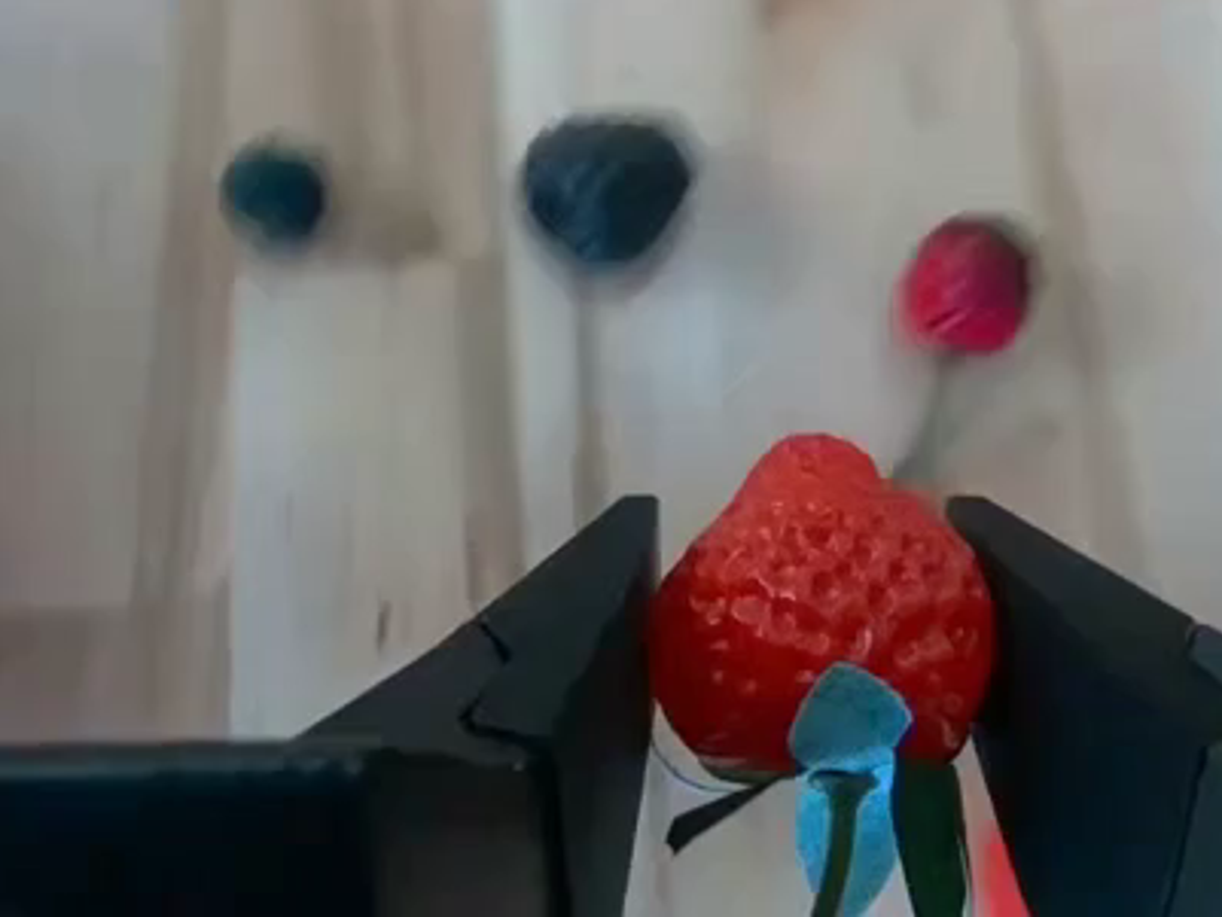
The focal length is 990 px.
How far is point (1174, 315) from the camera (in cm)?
16.4
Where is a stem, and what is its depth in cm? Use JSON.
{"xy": [848, 784], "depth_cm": 8.2}
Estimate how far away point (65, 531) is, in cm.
14.7
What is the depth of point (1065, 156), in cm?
16.8
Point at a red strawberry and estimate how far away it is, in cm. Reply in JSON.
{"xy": [827, 577], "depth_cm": 8.4}
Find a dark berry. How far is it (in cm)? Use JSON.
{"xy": [604, 175], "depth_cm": 14.1}
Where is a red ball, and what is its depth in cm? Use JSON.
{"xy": [970, 275], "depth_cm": 14.3}
